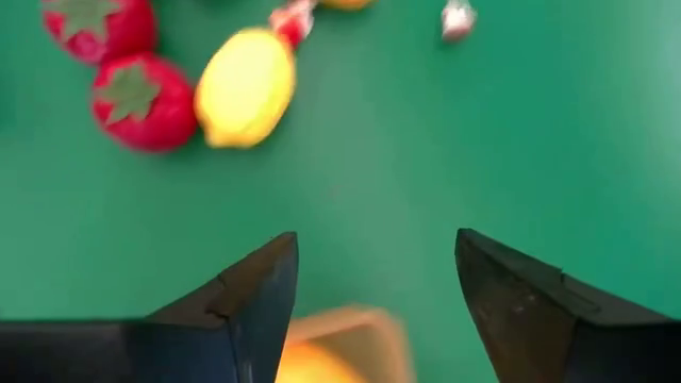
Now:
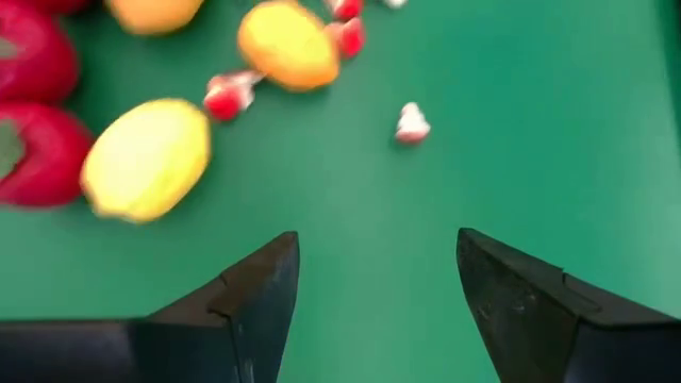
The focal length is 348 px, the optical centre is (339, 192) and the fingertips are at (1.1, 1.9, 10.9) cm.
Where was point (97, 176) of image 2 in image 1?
[213, 104]
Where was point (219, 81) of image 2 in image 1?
[281, 12]
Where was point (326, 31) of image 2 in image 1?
out of view
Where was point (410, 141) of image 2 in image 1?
[455, 38]
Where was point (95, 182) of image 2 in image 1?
[212, 110]
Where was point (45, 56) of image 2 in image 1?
[137, 8]
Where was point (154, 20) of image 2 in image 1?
out of view
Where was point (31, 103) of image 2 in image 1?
[139, 53]
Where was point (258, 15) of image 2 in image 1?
out of view
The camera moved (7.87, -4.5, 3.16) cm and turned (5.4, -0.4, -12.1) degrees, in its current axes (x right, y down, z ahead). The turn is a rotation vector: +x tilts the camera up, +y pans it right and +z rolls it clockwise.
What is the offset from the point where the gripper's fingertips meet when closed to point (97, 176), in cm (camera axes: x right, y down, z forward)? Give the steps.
Match in image 1: (213, 104)
Lens distortion: small
Corrected for the turn = (213, 104) rotated by (-5.4, 0.4, 12.1) degrees = (236, 115)
Parallax in x = 236 - 97 = 139 px
Pixels from centre = 236 - 339 = -103 px
Depth = (focal length · move right - pixels from centre · move ahead) / parallax = (348 · 7.87 - (-103) · 3.16) / 139 = (2738.76 - (-325.48)) / 139 = 3064.24 / 139 = 22.0 cm
Right of the camera ≈ -15.5 cm
Down from the camera ≈ -1.1 cm
Offset = (right, down, depth) - fingertips = (-15.5, -1.1, 22.0) - (1.1, 1.9, 10.9) = (-16.6, -3.0, 11.1) cm
Is that point where the fingertips would close? no
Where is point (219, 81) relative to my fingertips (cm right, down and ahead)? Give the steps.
Match in image 1: (281, 12)
Lens distortion: small
Corrected for the turn = (281, 12) rotated by (-5.4, 0.4, 12.1) degrees = (320, 44)
Parallax in x = 320 - 219 = 101 px
Pixels from centre = 320 - 339 = -19 px
Depth = (focal length · move right - pixels from centre · move ahead) / parallax = (348 · 7.87 - (-19) · 3.16) / 101 = (2738.76 - (-60.04)) / 101 = 2798.8 / 101 = 27.7 cm
Right of the camera = (x - centre x) · depth / focal length = (219 - 339) · 27.7 / 348 = -9.6 cm
Down from the camera = (y - centre y) · depth / focal length = (81 - 192) · 27.7 / 348 = -8.8 cm
Offset = (right, down, depth) - fingertips = (-9.6, -8.8, 27.7) - (1.1, 1.9, 10.9) = (-10.7, -10.7, 16.8) cm
Is that point where the fingertips would close? no
